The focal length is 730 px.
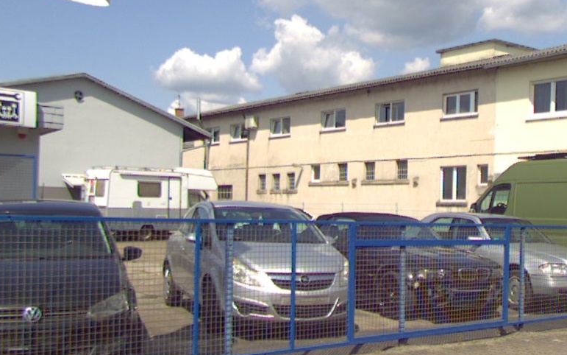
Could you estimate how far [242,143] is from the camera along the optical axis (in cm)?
4391

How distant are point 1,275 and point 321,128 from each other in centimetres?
3318

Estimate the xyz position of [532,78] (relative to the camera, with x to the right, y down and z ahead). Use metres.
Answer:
(9.47, -3.61, 27.29)

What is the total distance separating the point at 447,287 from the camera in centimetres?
922

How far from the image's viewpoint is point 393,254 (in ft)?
23.5

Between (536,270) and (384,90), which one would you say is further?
(384,90)

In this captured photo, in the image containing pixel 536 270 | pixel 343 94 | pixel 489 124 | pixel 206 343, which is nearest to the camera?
pixel 206 343

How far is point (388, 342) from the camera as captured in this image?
7564 mm

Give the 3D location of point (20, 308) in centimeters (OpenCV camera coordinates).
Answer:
(-201, 98, 578)

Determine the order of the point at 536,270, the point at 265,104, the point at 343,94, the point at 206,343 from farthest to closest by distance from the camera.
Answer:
1. the point at 265,104
2. the point at 343,94
3. the point at 536,270
4. the point at 206,343

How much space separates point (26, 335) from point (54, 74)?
30.4 m

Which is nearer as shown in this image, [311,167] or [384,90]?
[384,90]

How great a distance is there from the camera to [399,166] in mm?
38562

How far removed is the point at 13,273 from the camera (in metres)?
5.04

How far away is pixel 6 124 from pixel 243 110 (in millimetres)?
30390

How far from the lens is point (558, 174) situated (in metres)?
13.5

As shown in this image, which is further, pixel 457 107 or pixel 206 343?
pixel 457 107

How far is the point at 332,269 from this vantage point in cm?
784

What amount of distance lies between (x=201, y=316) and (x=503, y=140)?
79.9 ft

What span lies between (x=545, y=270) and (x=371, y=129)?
2450 centimetres

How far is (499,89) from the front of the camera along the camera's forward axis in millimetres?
28503

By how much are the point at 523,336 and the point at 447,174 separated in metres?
23.0

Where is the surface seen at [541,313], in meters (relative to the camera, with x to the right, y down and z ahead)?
(3.68, 1.85, 10.02)
